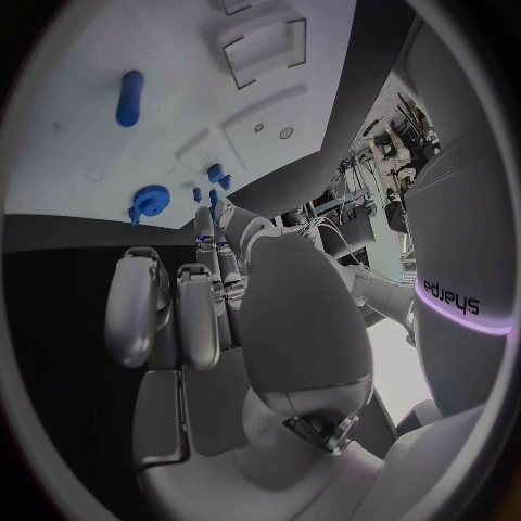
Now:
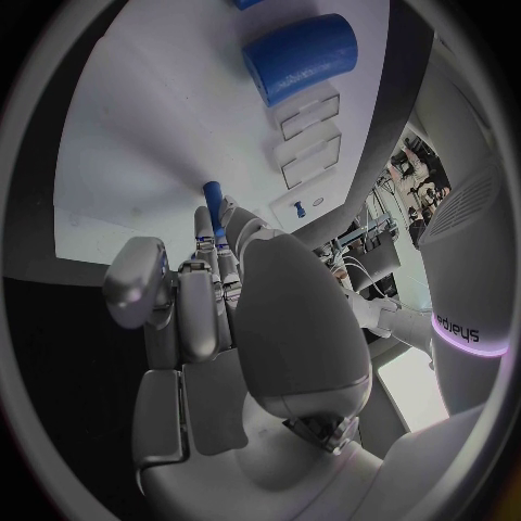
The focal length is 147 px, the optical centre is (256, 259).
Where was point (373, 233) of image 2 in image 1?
[350, 206]
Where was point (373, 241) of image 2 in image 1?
[349, 214]
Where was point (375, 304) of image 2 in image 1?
[349, 270]
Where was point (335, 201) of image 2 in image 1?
[309, 141]
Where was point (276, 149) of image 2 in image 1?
[222, 39]
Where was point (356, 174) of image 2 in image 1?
[334, 112]
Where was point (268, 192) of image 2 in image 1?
[219, 106]
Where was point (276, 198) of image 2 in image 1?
[230, 117]
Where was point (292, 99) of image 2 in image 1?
out of view
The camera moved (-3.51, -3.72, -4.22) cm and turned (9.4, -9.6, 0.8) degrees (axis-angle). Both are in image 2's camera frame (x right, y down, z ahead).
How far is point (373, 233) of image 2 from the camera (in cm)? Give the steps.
Match in image 1: (350, 206)
Lens distortion: too large to triangulate
Depth by eye ≈ 121.6 cm
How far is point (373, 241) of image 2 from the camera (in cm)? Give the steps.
Match in image 1: (349, 214)
Lens distortion: too large to triangulate
Depth by eye ≈ 119.2 cm
